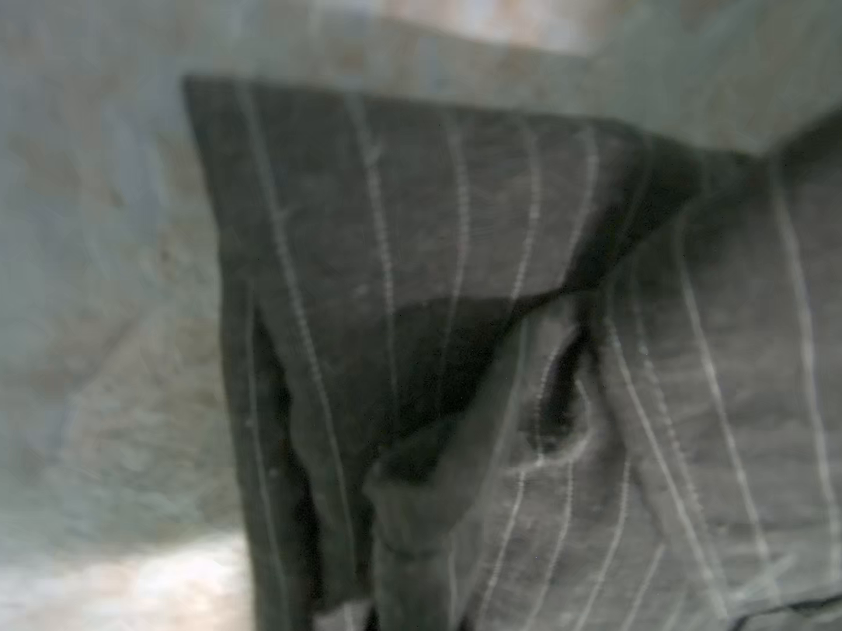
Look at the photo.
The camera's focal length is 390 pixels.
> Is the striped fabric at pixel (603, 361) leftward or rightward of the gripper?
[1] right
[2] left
1
